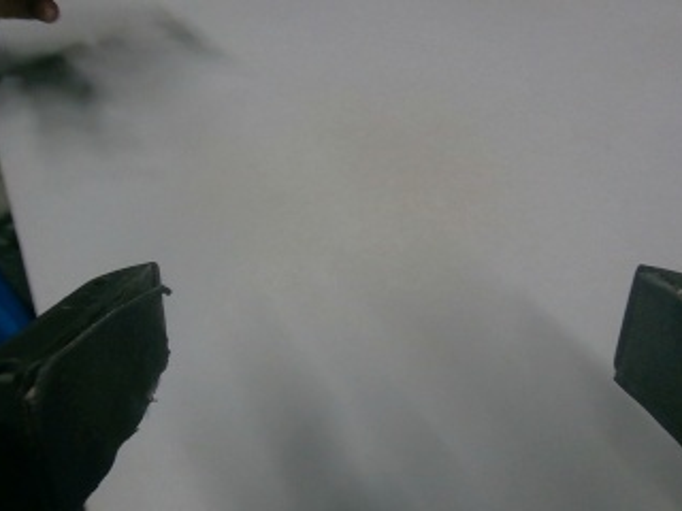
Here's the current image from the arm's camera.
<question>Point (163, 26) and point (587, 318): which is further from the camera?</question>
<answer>Point (163, 26)</answer>
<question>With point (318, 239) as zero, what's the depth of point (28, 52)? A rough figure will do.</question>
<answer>7 in</answer>
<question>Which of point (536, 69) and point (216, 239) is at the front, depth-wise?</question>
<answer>Point (216, 239)</answer>
